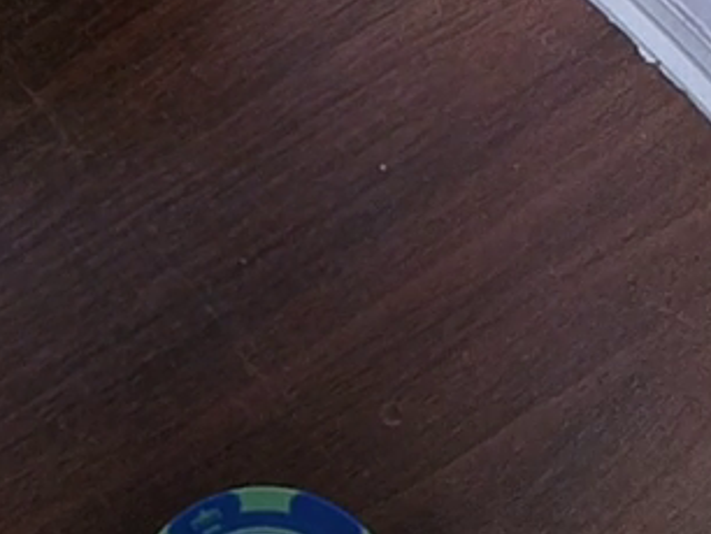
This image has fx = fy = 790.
Operator: Let me know the depth of the surface at 523,507. I need it in m.
Robot: 0.14 metres or so.
Operator: Please tell me the depth of the surface at 472,265 as seen from the camera. I need it in m.
Robot: 0.15 metres, roughly.
Operator: Tell me how far it is between the surface at 519,405 and the surface at 77,351. I need it in m.
Robot: 0.08 metres
Operator: Give the depth of the surface at 270,377 relative to the camera. I need it in m.
Robot: 0.14 metres, roughly.
Operator: Estimate how far from the lens the surface at 212,321 is. I need it in m.
Robot: That's 0.14 metres.
Operator: I'd like the distance from the camera to the surface at 519,405. I need it in m.
Robot: The surface at 519,405 sits about 0.14 metres away.
Operator: How much distance separates the camera from the surface at 547,426, in m?
Robot: 0.14 metres or so.
Operator: distance camera the surface at 77,351
I need it in m.
Robot: 0.14 metres, roughly.
